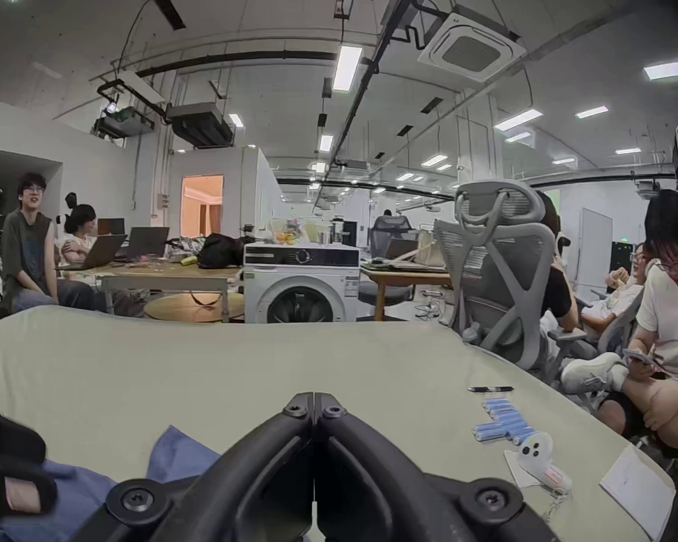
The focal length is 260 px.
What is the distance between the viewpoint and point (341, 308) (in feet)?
4.293

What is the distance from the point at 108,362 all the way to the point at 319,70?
7.062 metres

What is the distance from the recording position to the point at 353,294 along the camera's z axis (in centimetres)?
130.2

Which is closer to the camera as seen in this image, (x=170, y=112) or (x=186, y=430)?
(x=186, y=430)

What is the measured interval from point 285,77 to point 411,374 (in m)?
7.259

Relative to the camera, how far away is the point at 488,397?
482 mm

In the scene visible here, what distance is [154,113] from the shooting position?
408.5cm

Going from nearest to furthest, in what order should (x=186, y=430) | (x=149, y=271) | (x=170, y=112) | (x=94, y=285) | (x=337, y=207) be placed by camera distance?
(x=186, y=430) → (x=149, y=271) → (x=94, y=285) → (x=170, y=112) → (x=337, y=207)

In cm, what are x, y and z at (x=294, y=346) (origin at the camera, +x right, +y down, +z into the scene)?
(-13.2, 23.0, 74.3)

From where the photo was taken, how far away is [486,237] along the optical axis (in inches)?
30.79

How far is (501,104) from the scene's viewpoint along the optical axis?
5.240 meters

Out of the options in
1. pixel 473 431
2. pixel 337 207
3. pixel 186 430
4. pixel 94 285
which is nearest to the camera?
pixel 186 430

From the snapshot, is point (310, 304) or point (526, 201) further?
point (310, 304)

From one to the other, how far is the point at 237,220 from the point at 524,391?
6.198 metres

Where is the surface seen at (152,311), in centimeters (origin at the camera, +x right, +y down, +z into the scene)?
(-113.9, 24.1, 127.5)

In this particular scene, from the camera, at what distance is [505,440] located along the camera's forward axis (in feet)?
1.095

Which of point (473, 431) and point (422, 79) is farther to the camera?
point (422, 79)

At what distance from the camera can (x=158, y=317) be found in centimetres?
120.8

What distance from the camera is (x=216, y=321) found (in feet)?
4.202

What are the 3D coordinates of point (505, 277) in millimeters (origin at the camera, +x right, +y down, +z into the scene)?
(568, 17, 760)

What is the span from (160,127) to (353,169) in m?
6.050

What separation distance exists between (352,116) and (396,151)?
3957mm

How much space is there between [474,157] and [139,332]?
7.155 metres
